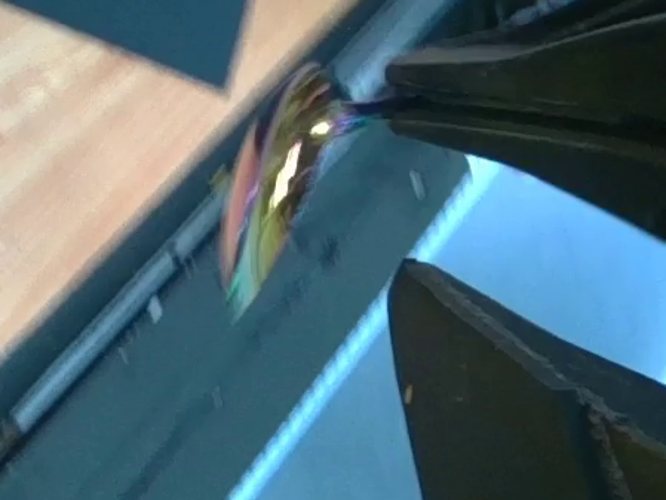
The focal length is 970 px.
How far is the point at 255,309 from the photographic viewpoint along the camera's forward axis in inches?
18.55

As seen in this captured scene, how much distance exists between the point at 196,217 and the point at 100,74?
8.9cm

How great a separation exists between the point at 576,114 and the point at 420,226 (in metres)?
0.378

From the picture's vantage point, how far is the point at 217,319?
1.484ft

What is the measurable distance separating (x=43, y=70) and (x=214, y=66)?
9.3 cm

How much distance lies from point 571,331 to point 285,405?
331 mm

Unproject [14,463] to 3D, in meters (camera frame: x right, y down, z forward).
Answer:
(-0.127, 0.086, 0.374)

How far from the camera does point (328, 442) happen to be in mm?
541

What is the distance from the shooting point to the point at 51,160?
36.1 cm

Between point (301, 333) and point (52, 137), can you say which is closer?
point (52, 137)

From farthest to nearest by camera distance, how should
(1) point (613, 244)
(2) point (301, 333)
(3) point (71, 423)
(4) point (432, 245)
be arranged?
(1) point (613, 244), (4) point (432, 245), (2) point (301, 333), (3) point (71, 423)

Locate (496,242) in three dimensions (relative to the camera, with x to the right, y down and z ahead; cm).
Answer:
(9.8, -0.6, 64.7)

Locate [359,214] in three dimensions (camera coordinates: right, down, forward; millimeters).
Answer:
(11, -19, 524)

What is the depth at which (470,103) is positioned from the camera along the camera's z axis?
215 mm

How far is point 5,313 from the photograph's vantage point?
35.9 cm

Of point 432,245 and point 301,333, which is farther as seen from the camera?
point 432,245

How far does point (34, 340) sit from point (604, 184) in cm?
25.2

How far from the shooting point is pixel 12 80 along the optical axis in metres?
0.339

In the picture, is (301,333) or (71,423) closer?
(71,423)

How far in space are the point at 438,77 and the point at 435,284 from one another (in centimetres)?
9.3

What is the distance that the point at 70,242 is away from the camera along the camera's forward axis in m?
0.377

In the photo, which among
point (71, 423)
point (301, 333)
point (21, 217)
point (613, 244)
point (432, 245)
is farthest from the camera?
point (613, 244)

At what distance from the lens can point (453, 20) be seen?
563mm
